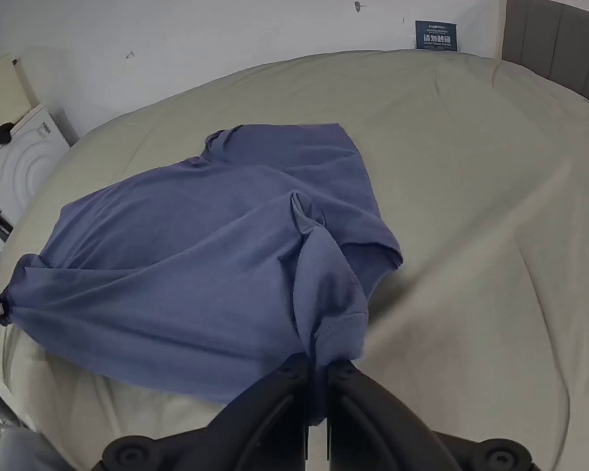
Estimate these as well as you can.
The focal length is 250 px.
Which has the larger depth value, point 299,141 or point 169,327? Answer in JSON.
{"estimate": "point 299,141"}
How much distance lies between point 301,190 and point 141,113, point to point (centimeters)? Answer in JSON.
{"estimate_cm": 97.8}
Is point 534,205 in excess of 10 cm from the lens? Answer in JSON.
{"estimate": true}
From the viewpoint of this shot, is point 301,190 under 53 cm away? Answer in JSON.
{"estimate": true}
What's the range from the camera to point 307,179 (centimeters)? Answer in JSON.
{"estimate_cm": 25.6}
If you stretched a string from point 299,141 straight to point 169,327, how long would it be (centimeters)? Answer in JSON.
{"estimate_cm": 24.6}
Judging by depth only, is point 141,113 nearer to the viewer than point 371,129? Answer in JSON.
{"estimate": false}
